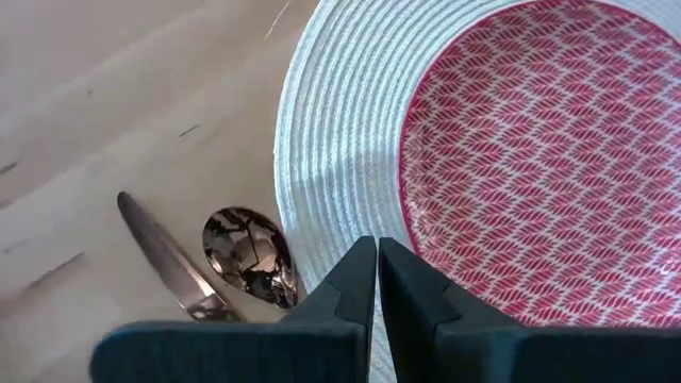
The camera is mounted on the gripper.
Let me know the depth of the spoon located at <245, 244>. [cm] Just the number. 18.2
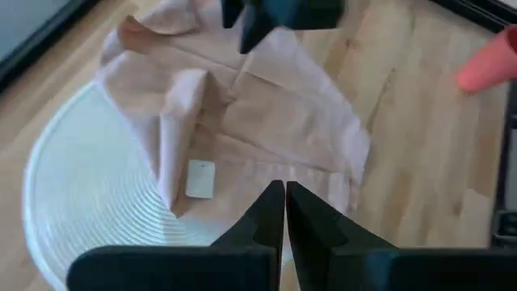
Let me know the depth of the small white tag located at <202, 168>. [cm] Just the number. 36.7
